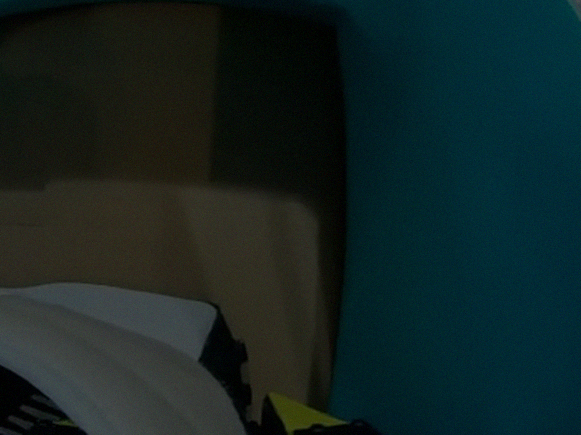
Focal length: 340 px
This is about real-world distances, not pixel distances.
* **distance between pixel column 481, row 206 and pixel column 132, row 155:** 14.0 cm.
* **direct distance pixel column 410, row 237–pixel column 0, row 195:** 18.1 cm.
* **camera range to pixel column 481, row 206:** 8.3 cm.
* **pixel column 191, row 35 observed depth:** 16.4 cm.
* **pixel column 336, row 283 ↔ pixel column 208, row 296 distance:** 6.1 cm.
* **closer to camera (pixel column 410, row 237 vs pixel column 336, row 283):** Pixel column 410, row 237.
